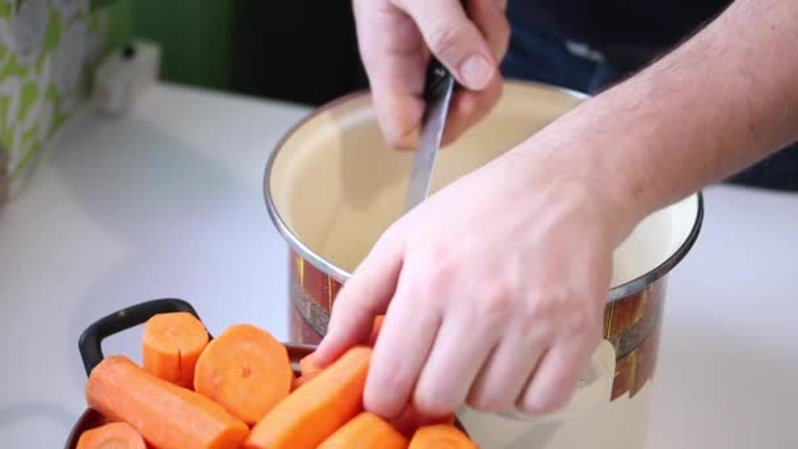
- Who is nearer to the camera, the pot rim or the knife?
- The pot rim
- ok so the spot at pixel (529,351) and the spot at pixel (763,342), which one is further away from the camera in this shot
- The spot at pixel (763,342)
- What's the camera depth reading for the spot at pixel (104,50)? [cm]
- 112.0 centimeters
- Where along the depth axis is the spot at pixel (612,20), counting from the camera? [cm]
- 105.0 centimeters
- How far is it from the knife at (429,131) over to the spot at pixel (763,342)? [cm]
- 24.4 centimeters
